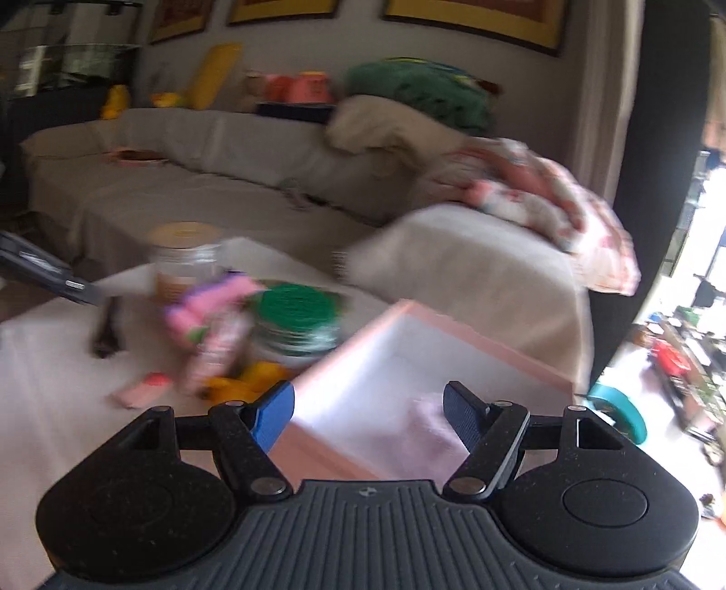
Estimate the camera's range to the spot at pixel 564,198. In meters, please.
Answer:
Close to 0.466 m.
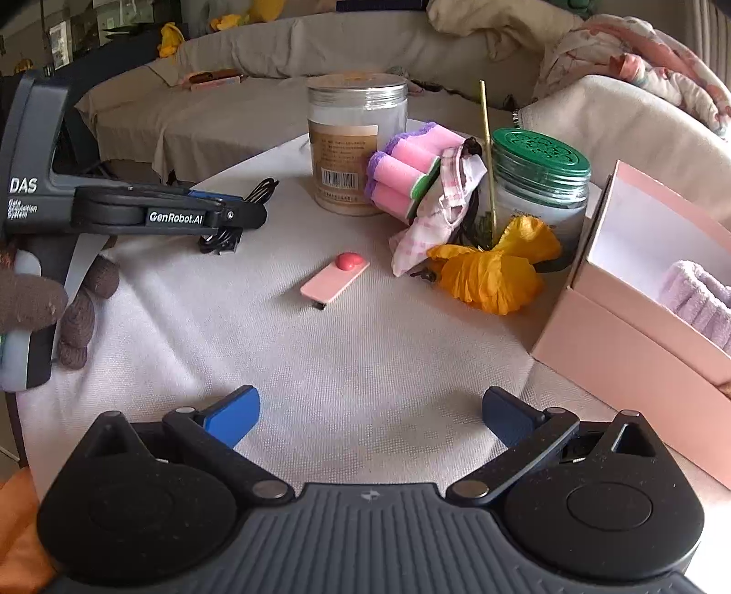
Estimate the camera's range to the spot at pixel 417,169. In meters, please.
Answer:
Close to 0.176 m.
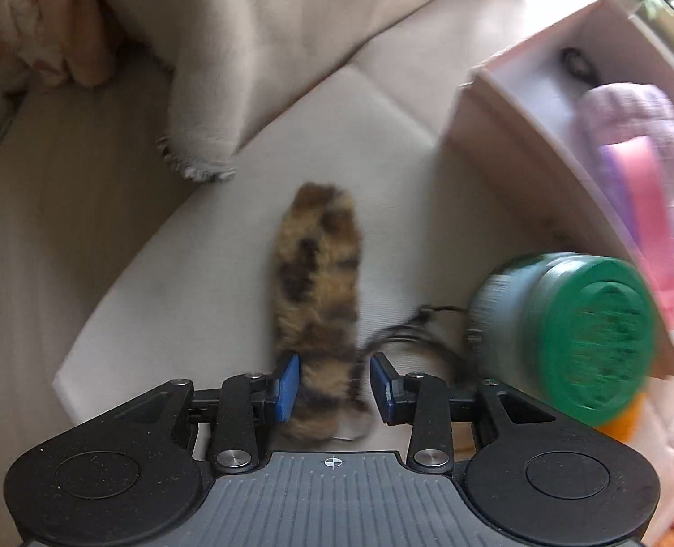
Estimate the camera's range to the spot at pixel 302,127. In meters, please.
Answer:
Close to 0.177 m.
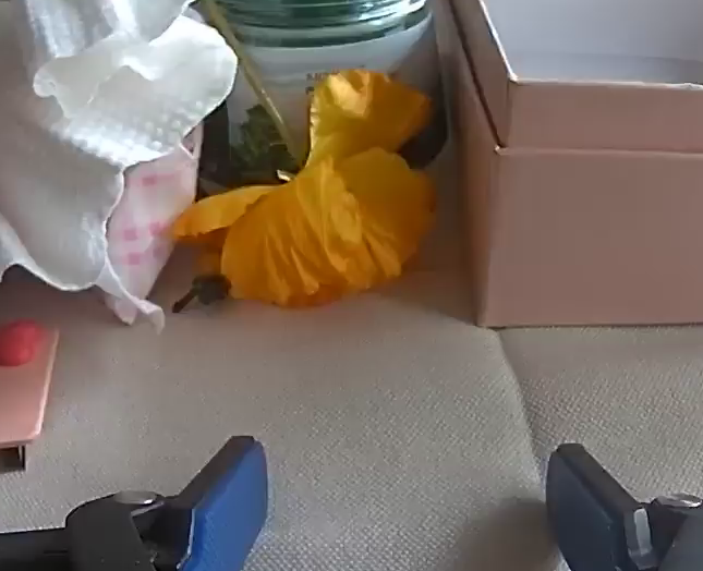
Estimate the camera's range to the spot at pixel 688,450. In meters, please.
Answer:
Close to 0.173 m.
